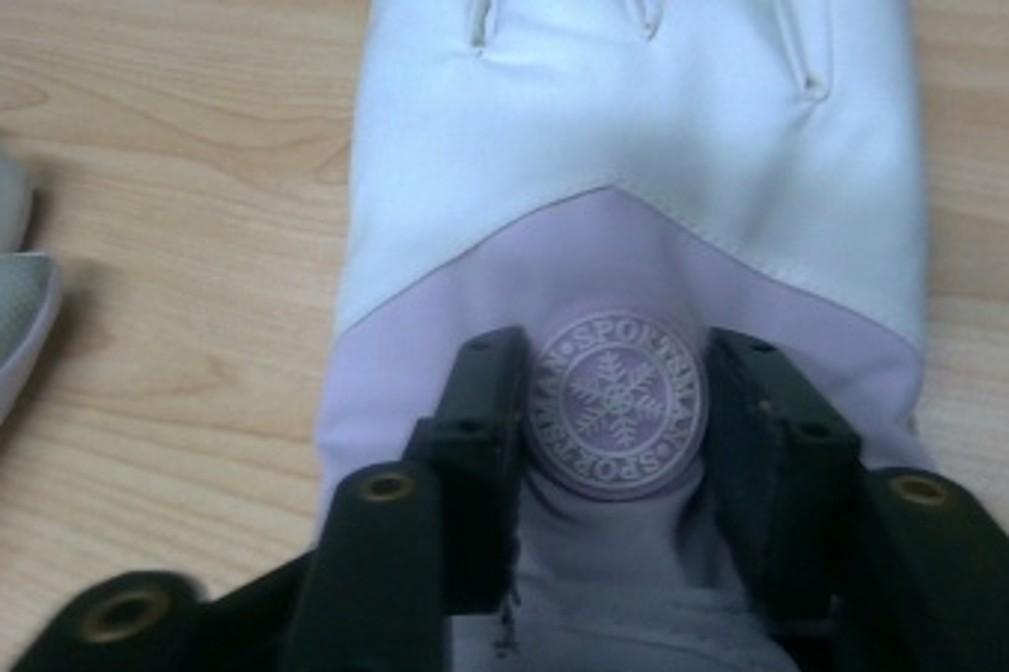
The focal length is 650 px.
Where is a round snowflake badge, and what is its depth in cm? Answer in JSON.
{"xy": [614, 399], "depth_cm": 9.1}
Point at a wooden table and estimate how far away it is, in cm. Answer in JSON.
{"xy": [144, 120], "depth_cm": 17.9}
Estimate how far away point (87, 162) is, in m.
0.176
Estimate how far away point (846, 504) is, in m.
0.069
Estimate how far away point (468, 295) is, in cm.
9.5
